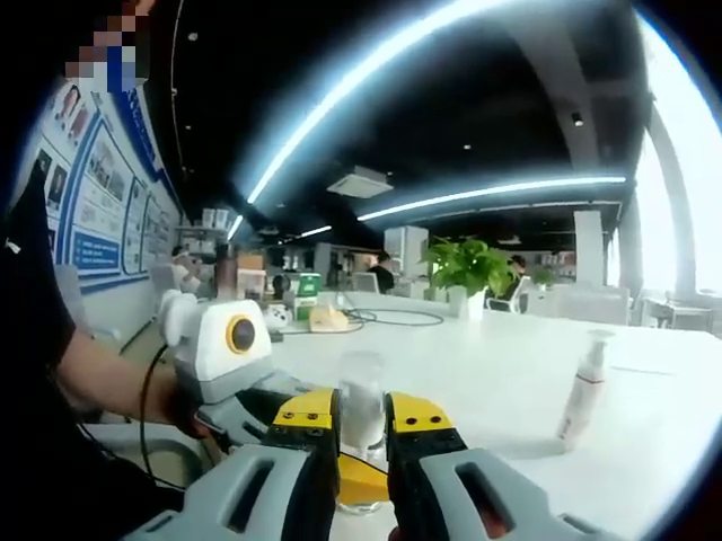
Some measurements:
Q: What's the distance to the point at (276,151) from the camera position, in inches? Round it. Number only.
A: 119
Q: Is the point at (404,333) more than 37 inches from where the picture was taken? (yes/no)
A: No.
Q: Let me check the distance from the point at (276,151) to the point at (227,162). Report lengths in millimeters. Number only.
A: 1037
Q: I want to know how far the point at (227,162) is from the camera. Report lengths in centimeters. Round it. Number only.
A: 318
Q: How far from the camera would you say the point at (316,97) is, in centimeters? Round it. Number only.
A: 200
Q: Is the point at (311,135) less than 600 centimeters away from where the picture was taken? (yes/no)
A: Yes.
